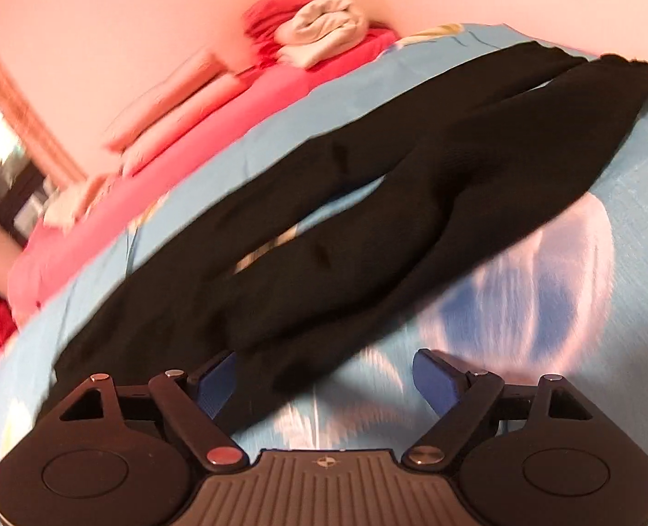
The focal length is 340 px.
Find the depth of pixel (611,242).
[A] 13.6 centimetres [B] 9.0 centimetres
A
Find the depth of pixel (168,117).
[A] 27.3 centimetres [B] 51.3 centimetres [C] 96.4 centimetres
C
Find the depth of pixel (470,130).
[A] 21.5 centimetres [B] 101.3 centimetres [C] 46.7 centimetres [D] 9.9 centimetres
A
Find the depth of pixel (571,370).
[A] 5.6 centimetres [B] 15.9 centimetres [C] 11.2 centimetres [D] 8.0 centimetres
C
Find the depth of pixel (278,416).
[A] 25.0 centimetres [B] 16.9 centimetres [C] 37.1 centimetres
B
Find the depth of pixel (509,450).
[A] 2.5 centimetres [B] 0.6 centimetres [C] 1.2 centimetres [D] 5.2 centimetres
D
